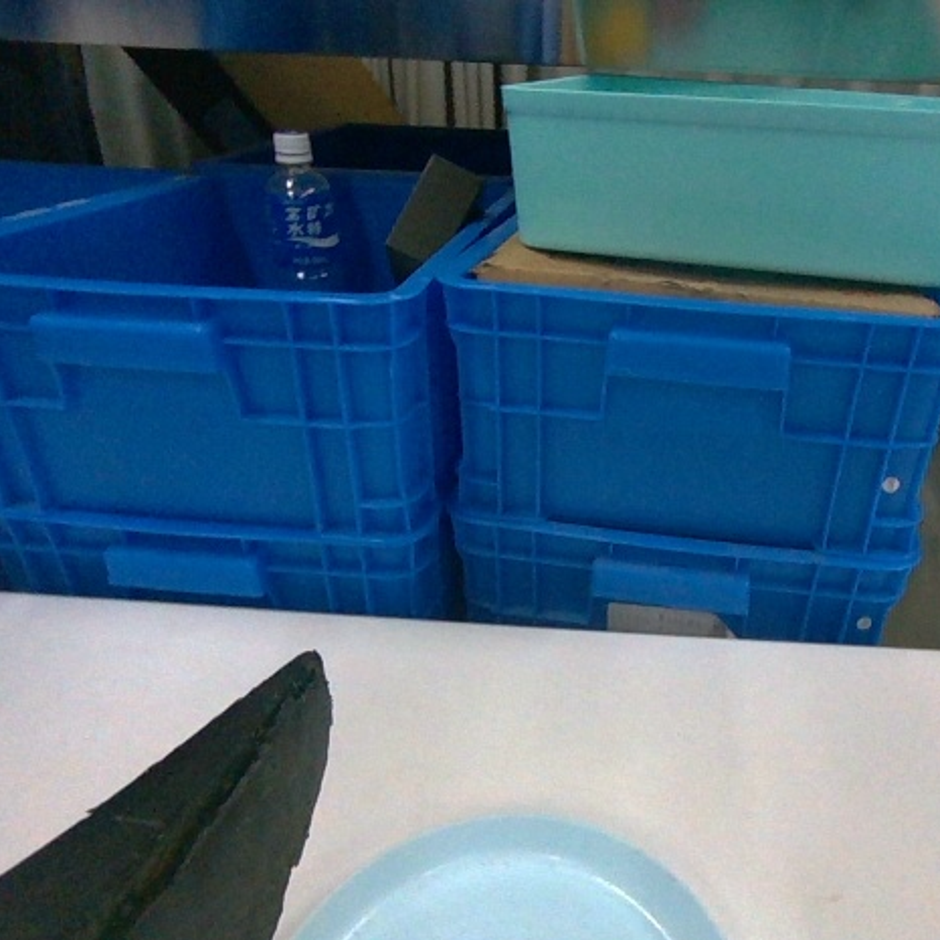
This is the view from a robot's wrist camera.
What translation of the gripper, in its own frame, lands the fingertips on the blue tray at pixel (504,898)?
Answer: Left: 5.0cm, down: 25.8cm, forward: 14.2cm.
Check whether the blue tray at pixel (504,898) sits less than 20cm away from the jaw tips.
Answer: No.
